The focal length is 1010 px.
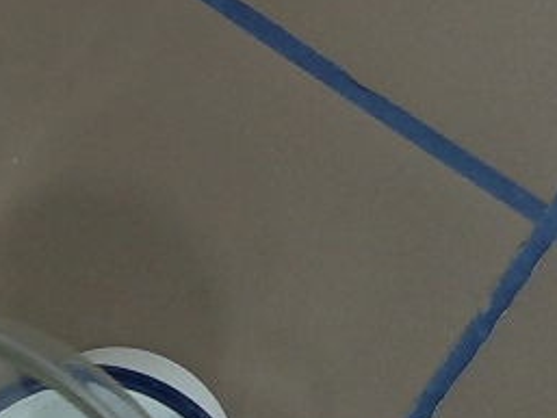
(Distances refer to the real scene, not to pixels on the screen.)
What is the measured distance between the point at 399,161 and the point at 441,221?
1.19 inches

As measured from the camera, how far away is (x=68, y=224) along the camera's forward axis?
42.4 centimetres

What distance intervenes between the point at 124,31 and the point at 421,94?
12.9cm

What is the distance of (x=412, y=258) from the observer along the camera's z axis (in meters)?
0.431

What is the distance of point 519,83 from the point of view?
434mm

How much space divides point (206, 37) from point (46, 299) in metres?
0.132

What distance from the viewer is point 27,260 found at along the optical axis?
0.424 meters

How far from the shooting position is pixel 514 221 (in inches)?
17.07

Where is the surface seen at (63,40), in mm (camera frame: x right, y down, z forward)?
(-92, -73, 424)

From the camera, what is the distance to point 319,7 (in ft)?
1.410

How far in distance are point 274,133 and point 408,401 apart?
0.124 metres

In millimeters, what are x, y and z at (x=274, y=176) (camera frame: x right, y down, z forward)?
(-2, -14, 428)

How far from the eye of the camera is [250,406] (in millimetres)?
427

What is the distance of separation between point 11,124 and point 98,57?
4.8cm

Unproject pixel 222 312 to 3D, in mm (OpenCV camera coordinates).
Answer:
(-24, 44, 427)

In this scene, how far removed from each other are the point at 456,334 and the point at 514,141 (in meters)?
0.084

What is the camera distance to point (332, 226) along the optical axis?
430 mm

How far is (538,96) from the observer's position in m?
0.434
